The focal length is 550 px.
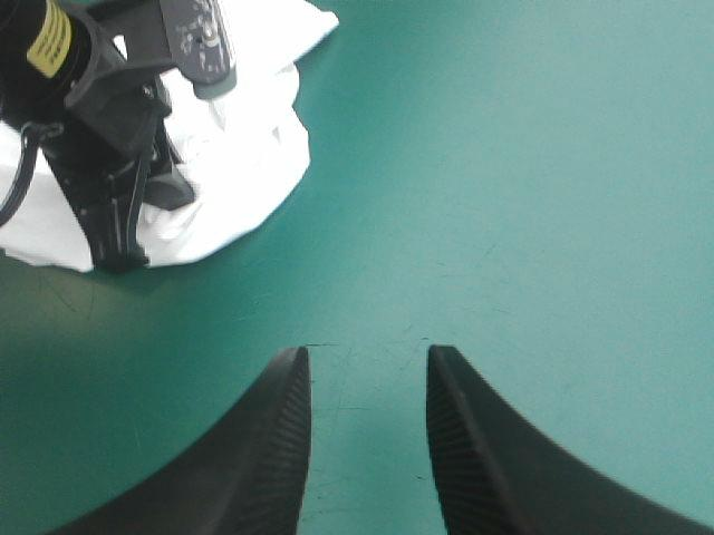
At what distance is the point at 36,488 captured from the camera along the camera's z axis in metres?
0.370

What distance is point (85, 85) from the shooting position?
263 millimetres

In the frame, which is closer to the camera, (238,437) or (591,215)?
(238,437)

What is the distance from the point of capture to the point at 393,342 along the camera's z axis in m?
0.390

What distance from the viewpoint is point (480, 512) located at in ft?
0.248

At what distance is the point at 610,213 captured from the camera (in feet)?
1.349

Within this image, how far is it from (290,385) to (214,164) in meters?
0.333

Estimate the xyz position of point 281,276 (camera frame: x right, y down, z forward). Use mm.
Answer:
(-55, 26, 407)

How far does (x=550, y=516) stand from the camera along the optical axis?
61 mm

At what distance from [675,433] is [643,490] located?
1.72 inches

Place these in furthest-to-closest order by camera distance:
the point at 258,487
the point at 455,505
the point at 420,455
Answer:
the point at 420,455, the point at 455,505, the point at 258,487

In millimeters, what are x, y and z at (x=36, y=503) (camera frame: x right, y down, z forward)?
(-212, 173, 367)

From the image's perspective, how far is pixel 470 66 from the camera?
0.454 meters

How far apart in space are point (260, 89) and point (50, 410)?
0.276 meters

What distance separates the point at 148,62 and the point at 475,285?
0.257 m

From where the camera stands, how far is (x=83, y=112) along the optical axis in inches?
10.51

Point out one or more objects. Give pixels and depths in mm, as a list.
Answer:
- T-shirt (252, 146): 406 mm

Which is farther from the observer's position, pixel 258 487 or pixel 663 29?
pixel 663 29
